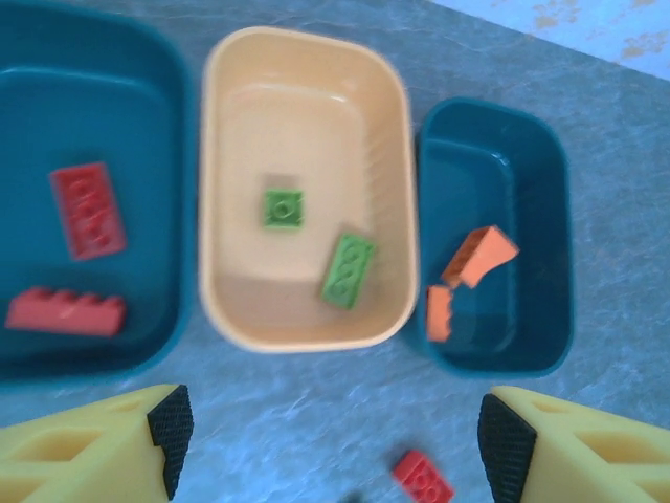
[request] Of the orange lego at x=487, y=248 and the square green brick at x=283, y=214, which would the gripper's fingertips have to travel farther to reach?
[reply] orange lego
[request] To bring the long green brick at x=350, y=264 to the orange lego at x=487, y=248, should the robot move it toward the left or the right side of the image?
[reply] right
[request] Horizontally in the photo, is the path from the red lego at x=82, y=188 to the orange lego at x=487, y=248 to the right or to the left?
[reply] right
